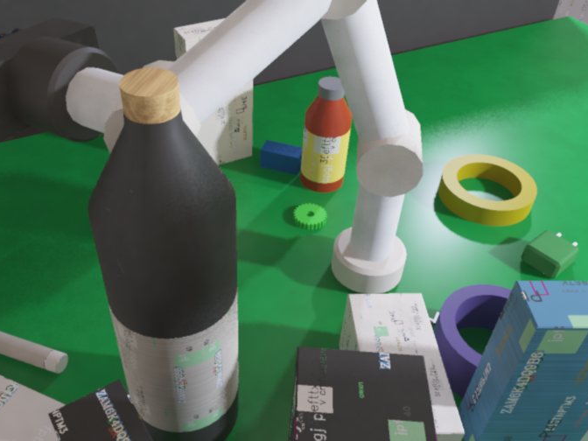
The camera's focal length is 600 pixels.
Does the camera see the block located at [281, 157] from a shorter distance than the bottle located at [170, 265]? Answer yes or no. no
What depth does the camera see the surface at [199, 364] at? approx. 398 millimetres
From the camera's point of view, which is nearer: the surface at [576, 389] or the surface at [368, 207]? the surface at [576, 389]
